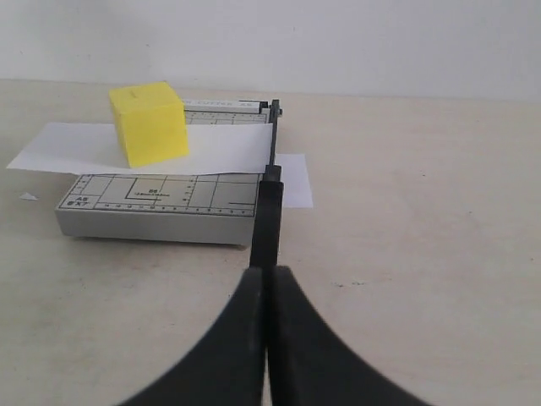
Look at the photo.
Input: What distance is the point at x=340, y=111 from the camera at?
Output: About 620 millimeters.
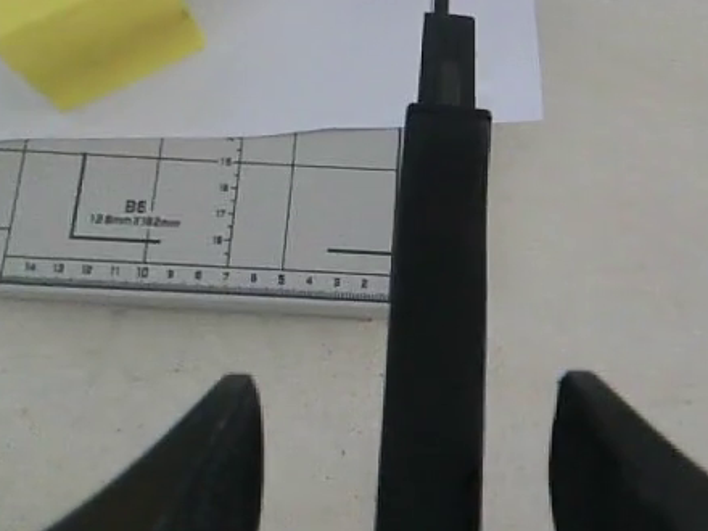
Input: What distance is the point at x=81, y=264 from the camera at?
Output: About 298 millimeters.
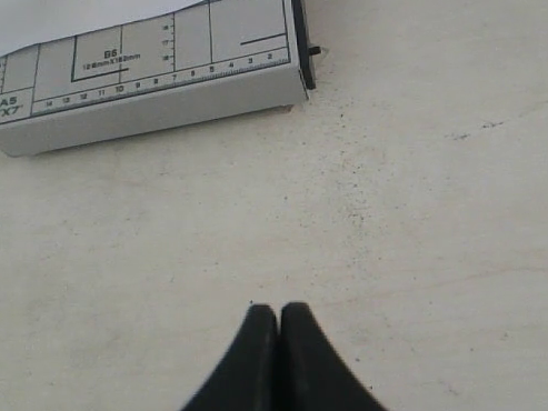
Input: What distance is the point at x=488, y=386 from the camera at?
Output: About 226 millimeters.
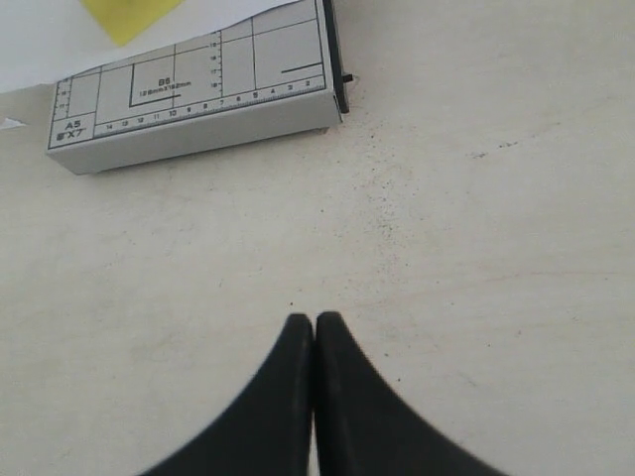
Input: What distance is the point at x=544, y=58 from the camera at?
Output: About 283 millimeters.
